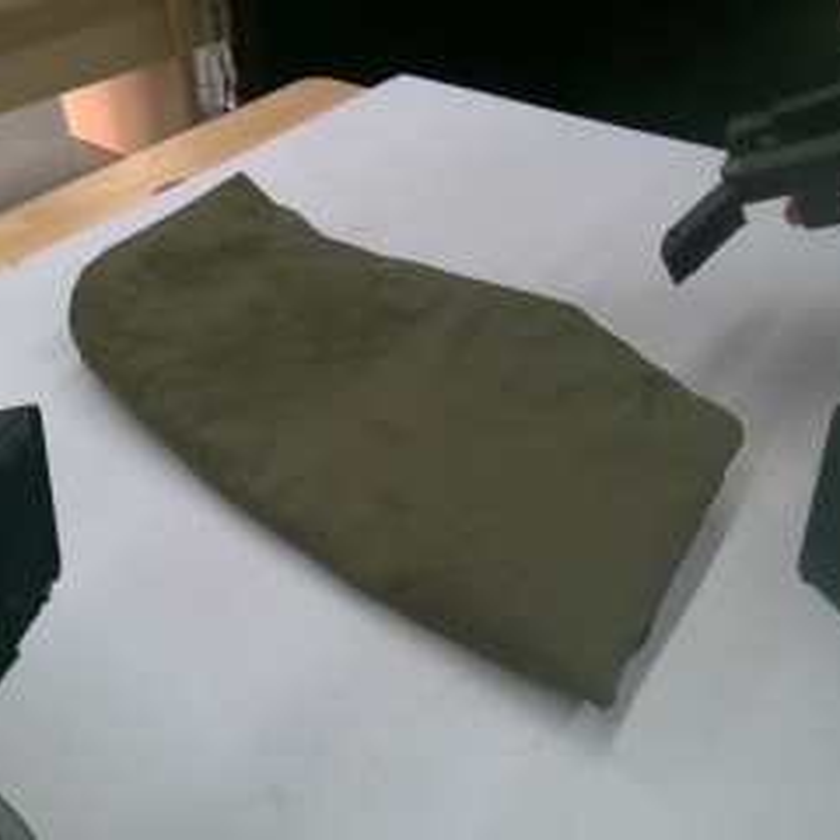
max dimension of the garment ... 268 mm
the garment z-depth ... 303 mm
